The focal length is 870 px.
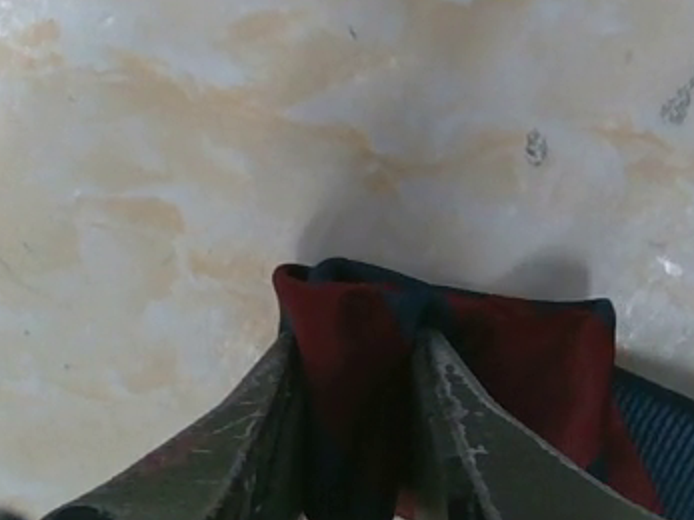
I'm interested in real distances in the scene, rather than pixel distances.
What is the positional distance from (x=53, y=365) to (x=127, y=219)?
33 mm

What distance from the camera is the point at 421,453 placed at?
5.11 inches

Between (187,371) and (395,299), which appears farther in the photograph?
(187,371)

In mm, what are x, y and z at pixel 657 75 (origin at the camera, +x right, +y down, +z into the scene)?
(51, -31, 140)

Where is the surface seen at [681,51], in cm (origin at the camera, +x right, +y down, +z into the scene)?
(5.5, -3.4, 13.9)

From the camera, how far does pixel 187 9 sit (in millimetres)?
146

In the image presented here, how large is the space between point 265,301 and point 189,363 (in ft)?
0.06

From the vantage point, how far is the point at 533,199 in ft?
0.48

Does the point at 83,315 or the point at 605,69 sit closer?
the point at 605,69

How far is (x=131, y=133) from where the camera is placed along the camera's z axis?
15.3cm

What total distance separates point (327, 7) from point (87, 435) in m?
0.09

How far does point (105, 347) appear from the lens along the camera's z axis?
164mm

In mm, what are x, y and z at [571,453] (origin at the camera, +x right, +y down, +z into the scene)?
(39, 33, 149)

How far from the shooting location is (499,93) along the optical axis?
0.14 meters

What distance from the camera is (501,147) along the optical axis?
14.6cm

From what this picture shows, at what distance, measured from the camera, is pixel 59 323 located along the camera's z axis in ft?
0.54

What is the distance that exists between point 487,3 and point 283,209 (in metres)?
0.05

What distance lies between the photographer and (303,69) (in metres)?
0.15

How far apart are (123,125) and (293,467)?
71 mm
